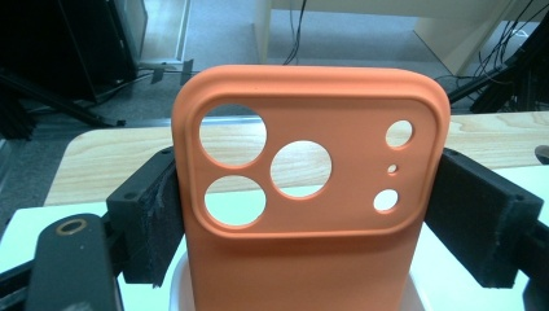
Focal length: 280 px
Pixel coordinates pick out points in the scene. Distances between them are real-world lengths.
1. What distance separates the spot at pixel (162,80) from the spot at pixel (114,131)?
That's roughly 1.21 meters.
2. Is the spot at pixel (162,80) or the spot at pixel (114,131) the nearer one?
The nearer one is the spot at pixel (114,131).
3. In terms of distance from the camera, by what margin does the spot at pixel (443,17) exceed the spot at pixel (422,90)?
1.31 meters farther.
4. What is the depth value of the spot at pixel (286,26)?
I'd say 1.77 meters.
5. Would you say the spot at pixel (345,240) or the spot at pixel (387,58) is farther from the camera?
The spot at pixel (387,58) is further.
